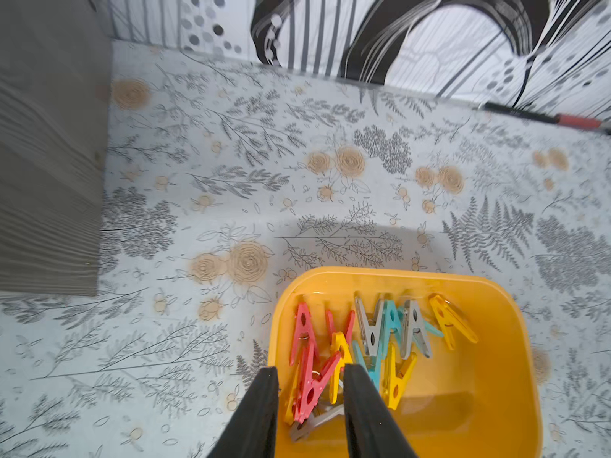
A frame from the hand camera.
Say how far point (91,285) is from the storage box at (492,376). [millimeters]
401 mm.
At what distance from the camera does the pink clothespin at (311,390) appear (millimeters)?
231 mm.
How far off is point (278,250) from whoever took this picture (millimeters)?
276 mm.
